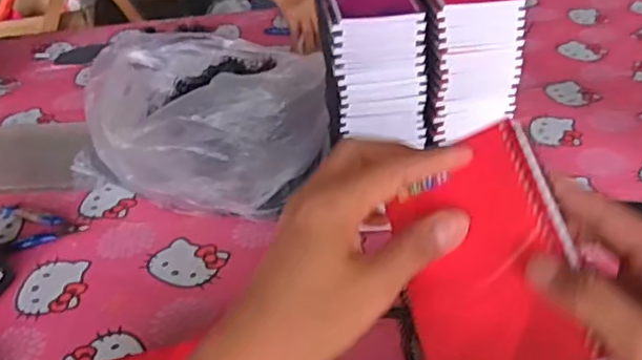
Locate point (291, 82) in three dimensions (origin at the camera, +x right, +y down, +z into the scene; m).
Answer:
(-0.034, -0.117, 0.735)

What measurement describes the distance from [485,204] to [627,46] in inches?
40.10

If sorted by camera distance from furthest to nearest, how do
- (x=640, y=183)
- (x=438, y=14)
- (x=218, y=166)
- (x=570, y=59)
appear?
(x=570, y=59) → (x=640, y=183) → (x=218, y=166) → (x=438, y=14)

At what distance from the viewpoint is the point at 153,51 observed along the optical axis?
952 millimetres

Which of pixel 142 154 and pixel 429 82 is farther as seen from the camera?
pixel 142 154

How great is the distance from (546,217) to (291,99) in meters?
0.464

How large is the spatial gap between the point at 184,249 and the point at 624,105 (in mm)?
728

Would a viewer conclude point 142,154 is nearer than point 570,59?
Yes

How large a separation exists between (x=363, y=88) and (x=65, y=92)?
2.201 ft

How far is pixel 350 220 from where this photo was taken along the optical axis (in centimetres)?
29.4

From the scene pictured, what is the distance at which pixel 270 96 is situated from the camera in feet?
2.356

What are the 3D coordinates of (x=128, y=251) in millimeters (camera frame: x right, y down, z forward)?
(-232, 86, 764)

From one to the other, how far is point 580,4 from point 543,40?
206 millimetres

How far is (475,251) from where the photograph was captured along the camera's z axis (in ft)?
1.005

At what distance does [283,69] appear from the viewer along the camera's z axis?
29.21 inches

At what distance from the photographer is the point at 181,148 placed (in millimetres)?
720

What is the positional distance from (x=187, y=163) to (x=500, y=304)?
50.7 cm

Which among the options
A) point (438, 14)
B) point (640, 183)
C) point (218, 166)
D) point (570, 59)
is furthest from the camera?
point (570, 59)

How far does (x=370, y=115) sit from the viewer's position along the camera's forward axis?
65.1 centimetres

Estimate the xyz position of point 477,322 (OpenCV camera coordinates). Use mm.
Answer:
(75, 68, 294)

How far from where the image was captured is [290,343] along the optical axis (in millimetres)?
280

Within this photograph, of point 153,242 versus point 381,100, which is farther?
point 153,242

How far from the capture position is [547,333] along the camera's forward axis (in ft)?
0.915
